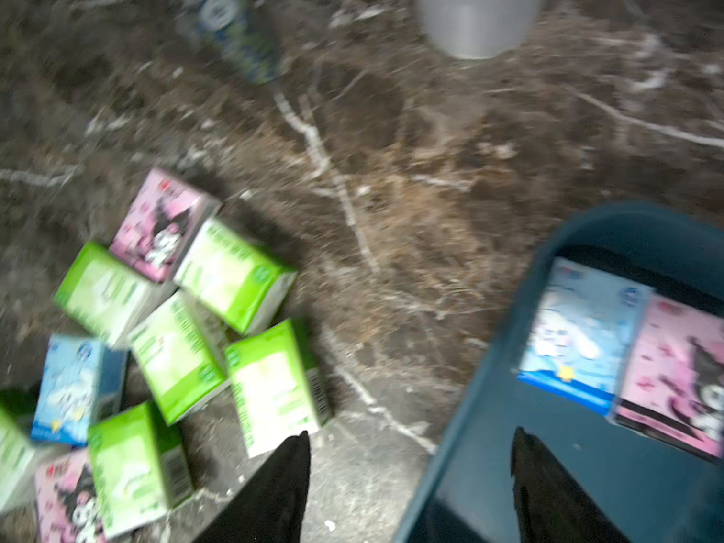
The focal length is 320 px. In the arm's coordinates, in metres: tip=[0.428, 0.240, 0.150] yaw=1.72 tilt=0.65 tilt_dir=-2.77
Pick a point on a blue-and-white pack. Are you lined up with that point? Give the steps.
Blue-and-white pack: pixel (583, 337)
Where the gripper would land, going straight down: (439, 374)
Offset right in the picture ≈ 0.085 m
Offset up in the picture ≈ 0.027 m
Picture right, in the arm's axes = (cos(yaw), sin(yaw)) = (cos(1.72), sin(1.72)) = (-0.149, 0.989)
Picture up, in the arm's axes = (-sin(yaw), cos(yaw)) = (-0.989, -0.149)
Move = offset right × picture right + offset up × picture up = 0.085 × (-0.149, 0.989) + 0.027 × (-0.989, -0.149) = (-0.039, 0.080) m
Target = tip + move = (0.428, 0.240) + (-0.039, 0.080) = (0.389, 0.320) m
Distance to move = √((-0.039)² + 0.080²) = 0.089 m
Lined up (within 0.02 m)? 0.089 ≥ 0.02, so no
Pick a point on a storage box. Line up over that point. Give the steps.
Storage box: pixel (648, 216)
Where the gripper would land, going straight down: (439, 374)
Offset right in the picture ≈ 0.106 m
Offset up in the picture ≈ 0.082 m
Picture right, in the arm's axes = (cos(yaw), sin(yaw)) = (cos(1.72), sin(1.72)) = (-0.149, 0.989)
Picture up, in the arm's axes = (-sin(yaw), cos(yaw)) = (-0.989, -0.149)
Move = offset right × picture right + offset up × picture up = 0.106 × (-0.149, 0.989) + 0.082 × (-0.989, -0.149) = (-0.097, 0.093) m
Target = tip + move = (0.428, 0.240) + (-0.097, 0.093) = (0.331, 0.333) m
Distance to move = √((-0.097)² + 0.093²) = 0.134 m
Already lined up (within 0.02 m)? 0.134 ≥ 0.02, so no
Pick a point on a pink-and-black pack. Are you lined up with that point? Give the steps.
Pink-and-black pack: pixel (683, 376)
Where the gripper would land, going straight down: (439, 374)
Offset right in the picture ≈ 0.135 m
Offset up in the picture ≈ 0.007 m
Picture right, in the arm's axes = (cos(yaw), sin(yaw)) = (cos(1.72), sin(1.72)) = (-0.149, 0.989)
Picture up, in the arm's axes = (-sin(yaw), cos(yaw)) = (-0.989, -0.149)
Move = offset right × picture right + offset up × picture up = 0.135 × (-0.149, 0.989) + 0.007 × (-0.989, -0.149) = (-0.027, 0.132) m
Target = tip + move = (0.428, 0.240) + (-0.027, 0.132) = (0.401, 0.372) m
Distance to move = √((-0.027)² + 0.132²) = 0.135 m
Lined up (within 0.02 m)? 0.135 ≥ 0.02, so no
